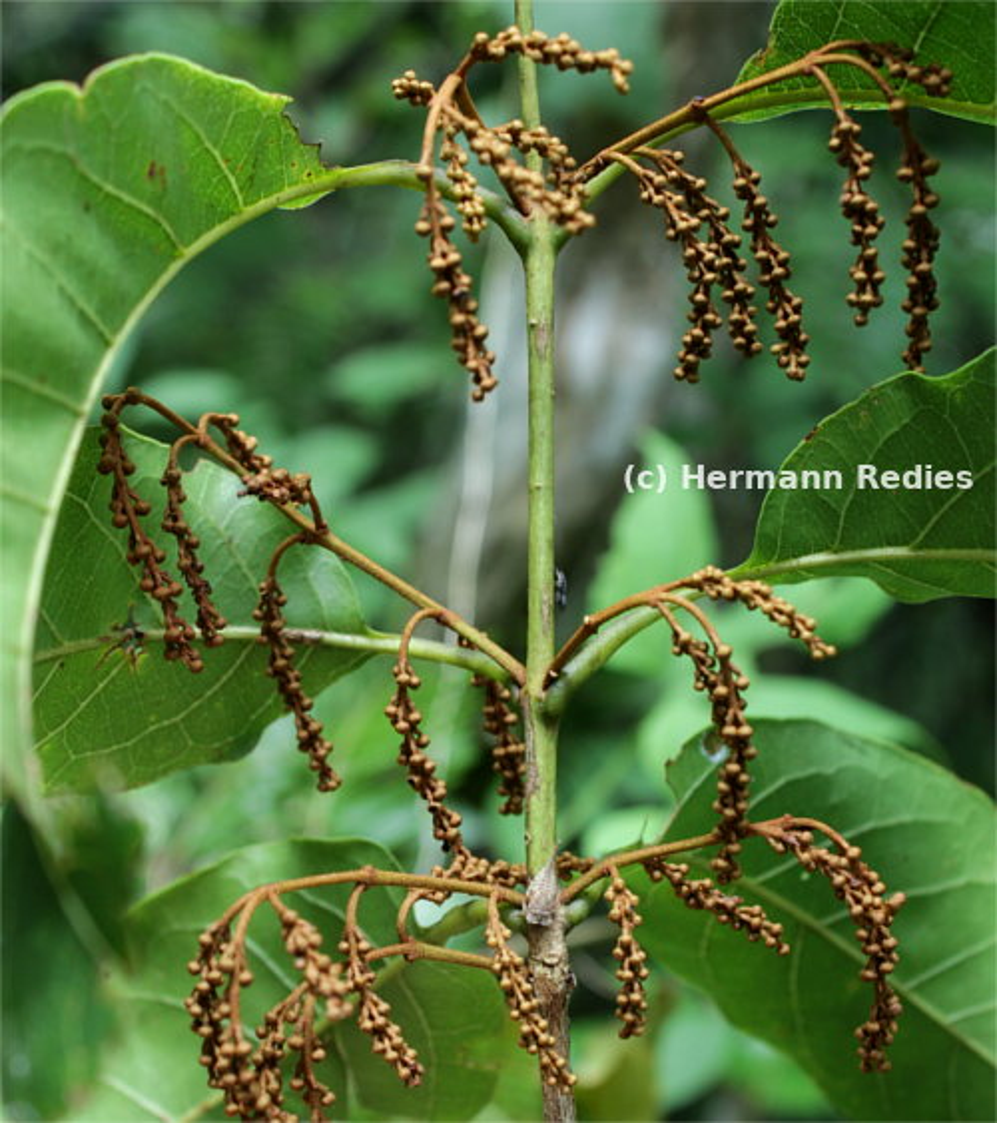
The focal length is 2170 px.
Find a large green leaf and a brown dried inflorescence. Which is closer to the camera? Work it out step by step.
Large green leaf: at (413, 996), depth: about 45.9 cm
Brown dried inflorescence: at (505, 168), depth: about 38.1 cm
Compare the depths: 38.1 < 45.9
Answer: brown dried inflorescence
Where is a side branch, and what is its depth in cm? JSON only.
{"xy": [312, 523], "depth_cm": 43.1}
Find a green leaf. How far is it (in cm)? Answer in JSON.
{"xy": [150, 689], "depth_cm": 45.1}
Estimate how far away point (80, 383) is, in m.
0.368
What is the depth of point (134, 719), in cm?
45.4
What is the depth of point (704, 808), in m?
0.463
